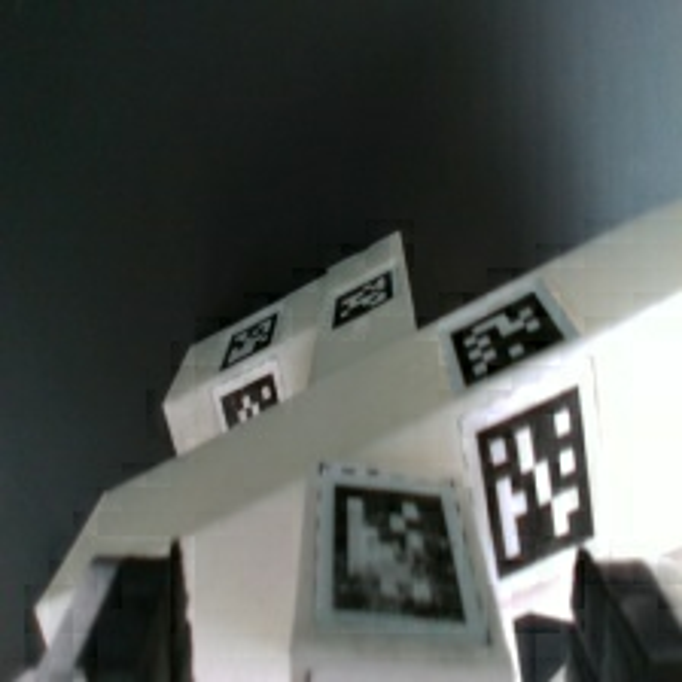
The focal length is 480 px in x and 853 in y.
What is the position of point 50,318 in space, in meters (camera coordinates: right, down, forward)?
(-0.124, -0.004, 0.203)

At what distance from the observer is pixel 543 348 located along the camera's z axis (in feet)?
0.314

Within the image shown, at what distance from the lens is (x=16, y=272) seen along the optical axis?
0.200 metres

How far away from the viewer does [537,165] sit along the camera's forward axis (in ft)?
0.604

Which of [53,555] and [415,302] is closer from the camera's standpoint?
[415,302]

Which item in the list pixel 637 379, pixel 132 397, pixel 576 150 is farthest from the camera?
pixel 132 397

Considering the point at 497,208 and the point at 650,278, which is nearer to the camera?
the point at 650,278

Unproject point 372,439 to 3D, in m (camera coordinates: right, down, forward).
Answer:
(0.005, 0.012, 0.097)

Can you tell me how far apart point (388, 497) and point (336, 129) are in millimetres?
117

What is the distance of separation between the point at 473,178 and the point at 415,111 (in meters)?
0.027

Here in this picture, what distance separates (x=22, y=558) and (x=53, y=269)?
0.084 meters

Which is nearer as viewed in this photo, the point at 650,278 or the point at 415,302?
the point at 650,278

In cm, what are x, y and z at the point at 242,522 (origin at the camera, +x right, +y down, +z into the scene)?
(-2.1, 2.1, 9.8)

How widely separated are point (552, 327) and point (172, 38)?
14.9 cm

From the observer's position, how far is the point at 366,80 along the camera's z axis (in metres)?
0.181

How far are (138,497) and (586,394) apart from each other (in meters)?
0.104

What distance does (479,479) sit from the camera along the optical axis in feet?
0.312

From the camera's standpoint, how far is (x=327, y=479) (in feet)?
0.284

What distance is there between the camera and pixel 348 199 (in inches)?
7.44

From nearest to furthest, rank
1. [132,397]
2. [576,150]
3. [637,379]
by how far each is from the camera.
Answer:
[637,379], [576,150], [132,397]

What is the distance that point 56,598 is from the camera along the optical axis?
103 millimetres

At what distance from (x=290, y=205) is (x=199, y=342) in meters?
0.050

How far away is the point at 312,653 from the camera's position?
64 mm
